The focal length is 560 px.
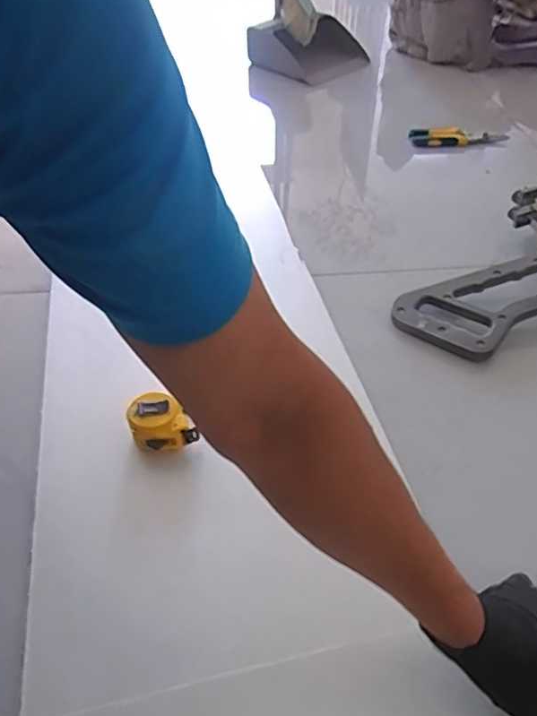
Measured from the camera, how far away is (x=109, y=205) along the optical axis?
0.22 metres

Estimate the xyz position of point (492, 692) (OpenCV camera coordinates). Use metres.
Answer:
(0.158, 0.236, 0.387)

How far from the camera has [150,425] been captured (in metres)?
0.58

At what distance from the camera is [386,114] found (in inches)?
64.35

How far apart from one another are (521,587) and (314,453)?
9.76 inches

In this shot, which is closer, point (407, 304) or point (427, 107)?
point (407, 304)

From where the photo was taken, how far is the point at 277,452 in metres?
0.33

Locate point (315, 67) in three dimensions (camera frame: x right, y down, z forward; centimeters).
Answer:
(10.9, -67.2, 132.3)

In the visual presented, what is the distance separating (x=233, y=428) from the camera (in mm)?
321

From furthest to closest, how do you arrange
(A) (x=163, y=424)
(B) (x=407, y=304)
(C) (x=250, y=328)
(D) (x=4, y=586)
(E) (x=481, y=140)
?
(E) (x=481, y=140) → (B) (x=407, y=304) → (A) (x=163, y=424) → (D) (x=4, y=586) → (C) (x=250, y=328)

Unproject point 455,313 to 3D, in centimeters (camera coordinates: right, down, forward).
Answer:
(24.9, -5.9, 74.3)

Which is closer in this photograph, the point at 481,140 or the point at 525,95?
the point at 481,140

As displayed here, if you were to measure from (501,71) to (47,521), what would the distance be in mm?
1539

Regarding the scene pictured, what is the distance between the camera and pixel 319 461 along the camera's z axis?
0.33 metres

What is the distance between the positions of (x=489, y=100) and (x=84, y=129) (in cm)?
148.3

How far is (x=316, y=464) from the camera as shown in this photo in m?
0.33

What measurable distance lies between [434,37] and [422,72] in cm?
8.6

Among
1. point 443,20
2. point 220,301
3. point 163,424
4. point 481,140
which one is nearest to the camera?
point 220,301

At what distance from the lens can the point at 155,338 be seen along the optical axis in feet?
0.86

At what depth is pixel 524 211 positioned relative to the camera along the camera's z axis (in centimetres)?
86.7

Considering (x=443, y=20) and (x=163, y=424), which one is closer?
(x=163, y=424)

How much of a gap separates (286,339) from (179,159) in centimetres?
11.3
